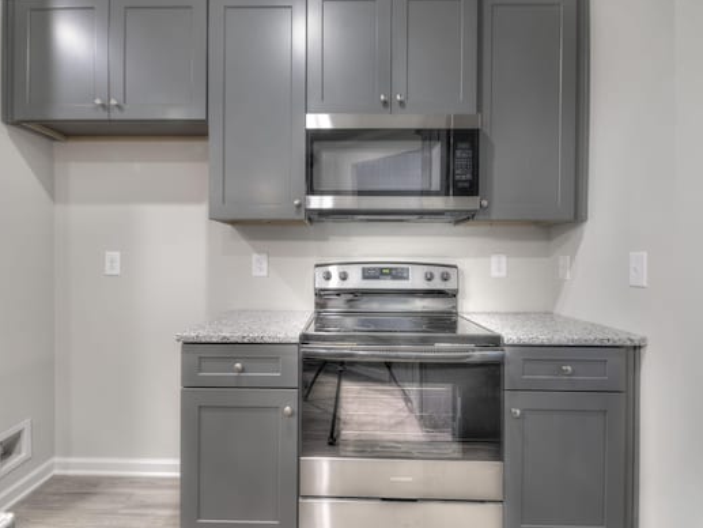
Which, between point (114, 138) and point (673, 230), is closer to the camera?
point (673, 230)

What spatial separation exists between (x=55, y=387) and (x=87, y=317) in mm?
414

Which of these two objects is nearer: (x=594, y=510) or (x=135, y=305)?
(x=594, y=510)

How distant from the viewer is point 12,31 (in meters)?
1.95

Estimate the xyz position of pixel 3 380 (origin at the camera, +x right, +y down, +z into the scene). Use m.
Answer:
(-1.60, 0.54, 1.98)

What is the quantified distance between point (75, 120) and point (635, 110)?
235 centimetres

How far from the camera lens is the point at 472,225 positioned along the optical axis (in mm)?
2382

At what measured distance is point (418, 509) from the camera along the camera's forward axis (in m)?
1.69

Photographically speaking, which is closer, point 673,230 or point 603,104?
point 673,230

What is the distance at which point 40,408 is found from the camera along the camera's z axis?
2.24 meters

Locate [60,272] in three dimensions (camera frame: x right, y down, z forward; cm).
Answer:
(-158, 5, 235)

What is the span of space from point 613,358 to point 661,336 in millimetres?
170

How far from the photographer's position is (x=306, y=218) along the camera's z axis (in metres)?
2.04

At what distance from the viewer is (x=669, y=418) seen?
5.11 feet

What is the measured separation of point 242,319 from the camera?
205 cm

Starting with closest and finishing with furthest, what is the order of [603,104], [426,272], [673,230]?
[673,230]
[603,104]
[426,272]

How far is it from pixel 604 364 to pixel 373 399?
2.84 feet

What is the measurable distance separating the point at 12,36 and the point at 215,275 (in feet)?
4.65

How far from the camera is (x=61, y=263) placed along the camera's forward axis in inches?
92.4

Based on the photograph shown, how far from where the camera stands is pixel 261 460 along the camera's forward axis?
1.66 metres

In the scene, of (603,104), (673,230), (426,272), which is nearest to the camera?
(673,230)

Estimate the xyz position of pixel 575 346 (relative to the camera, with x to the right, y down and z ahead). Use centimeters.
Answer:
(83, 31, 168)

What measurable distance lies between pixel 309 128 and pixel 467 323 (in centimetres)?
111
